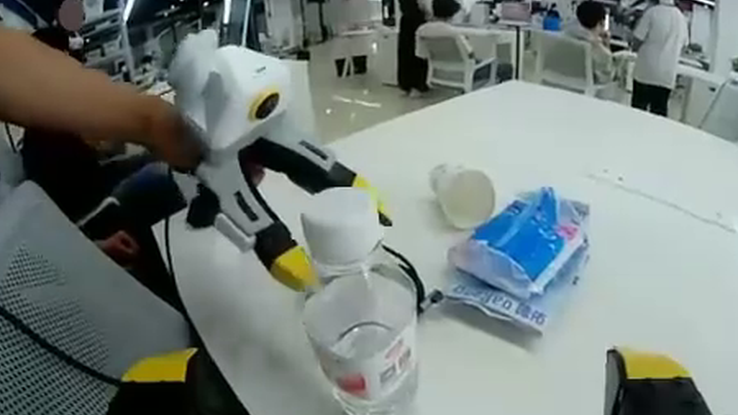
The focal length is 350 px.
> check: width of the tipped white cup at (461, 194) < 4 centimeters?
no
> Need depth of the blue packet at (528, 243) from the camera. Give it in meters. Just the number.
0.322
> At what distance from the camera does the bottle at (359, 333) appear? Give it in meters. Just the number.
0.156
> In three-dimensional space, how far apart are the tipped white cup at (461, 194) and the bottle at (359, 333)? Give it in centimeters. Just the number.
26.7
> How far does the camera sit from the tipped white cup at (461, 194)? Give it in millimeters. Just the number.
397
